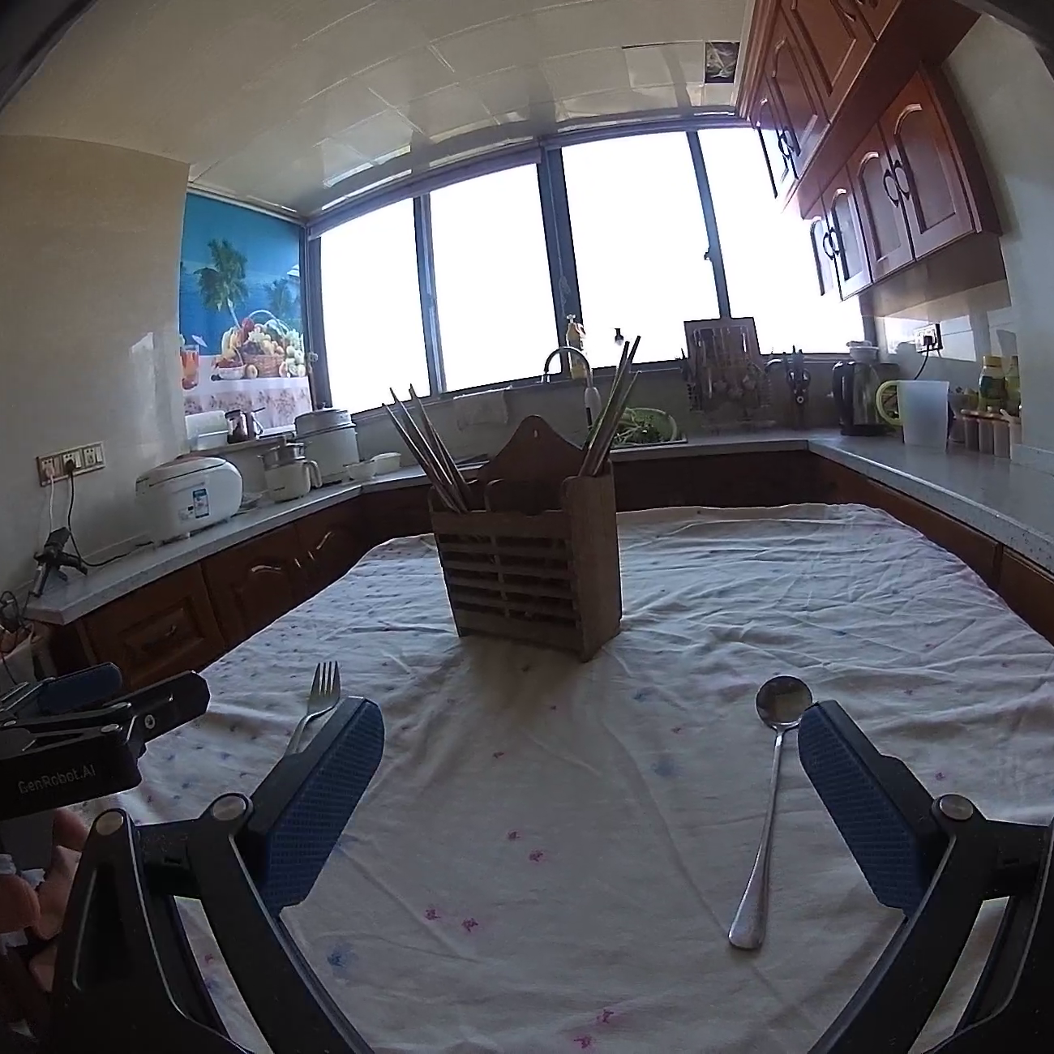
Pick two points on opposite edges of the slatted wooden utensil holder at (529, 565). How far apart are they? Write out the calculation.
Real span ≈ 18.9 cm
Opposite edges: (516, 429), (532, 642)
Span in pixels = sqrt((532 - 516)^2 + (642 - 429)^2) = 214 px
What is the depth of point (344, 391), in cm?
231.0
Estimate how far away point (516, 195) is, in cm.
189.8
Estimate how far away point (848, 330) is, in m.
1.799
